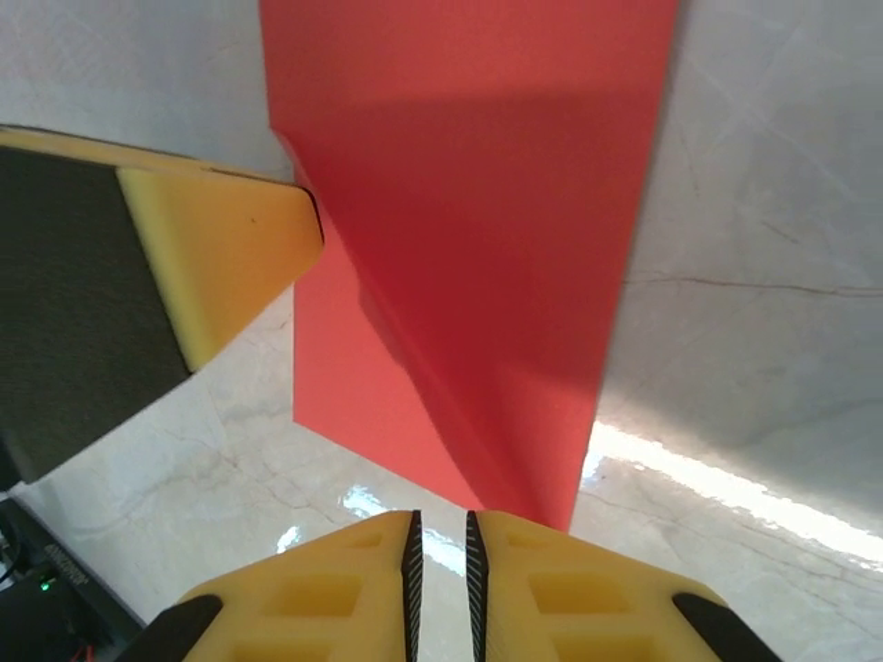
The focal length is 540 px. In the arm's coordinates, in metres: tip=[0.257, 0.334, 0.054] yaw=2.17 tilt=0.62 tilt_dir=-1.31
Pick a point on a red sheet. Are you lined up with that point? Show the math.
Red sheet: pixel (471, 138)
Spot straight below the gripper: (545, 440)
Gap right in the image ≈ -0.019 m
Gap up in the image ≈ 0.069 m
Image right, in the arm's axes = (cos(yaw), sin(yaw)) = (cos(2.17), sin(2.17)) = (-0.564, 0.826)
Image up, in the arm's axes = (-sin(yaw), cos(yaw)) = (-0.826, -0.564)
Move = gap right × image right + gap up × image up = -0.019 × (-0.564, 0.826) + 0.069 × (-0.826, -0.564) = (-0.046, -0.055) m
Goal = tip + move = (0.257, 0.334) + (-0.046, -0.055) = (0.211, 0.279) m
Distance to move = √((-0.046)² + (-0.055)²) = 0.072 m
Lined up (within 0.02 m)? 0.072 ≥ 0.02, so no
